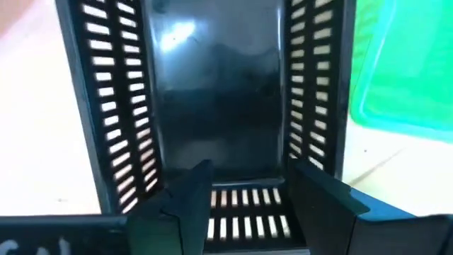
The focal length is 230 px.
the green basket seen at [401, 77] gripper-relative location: Right: 100 millimetres / up: 37 millimetres / forward: 51 millimetres.
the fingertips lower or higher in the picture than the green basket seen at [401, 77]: Lower.
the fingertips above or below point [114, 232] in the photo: Above.
